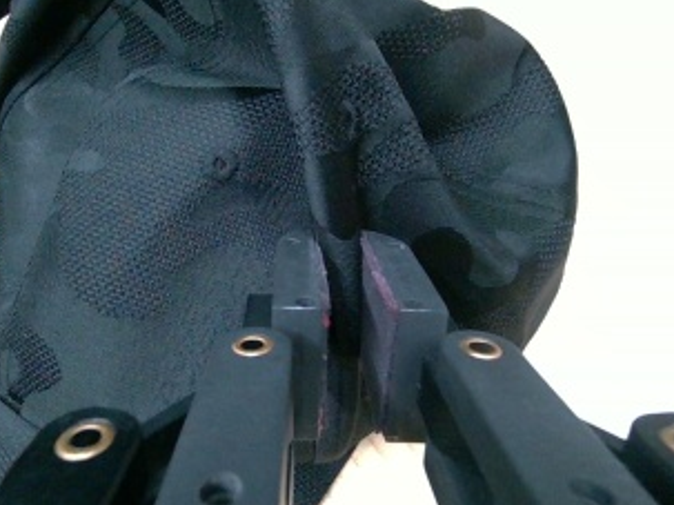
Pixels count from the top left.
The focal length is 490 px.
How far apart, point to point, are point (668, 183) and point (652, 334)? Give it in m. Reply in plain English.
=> My estimate is 0.054 metres.
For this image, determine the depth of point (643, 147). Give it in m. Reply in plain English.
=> The camera is 0.173 metres from point (643, 147).
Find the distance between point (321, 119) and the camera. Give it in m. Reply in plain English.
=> Around 0.085 metres.
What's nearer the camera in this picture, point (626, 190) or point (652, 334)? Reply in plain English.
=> It's point (652, 334).
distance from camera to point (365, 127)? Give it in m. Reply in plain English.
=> Roughly 0.089 metres.
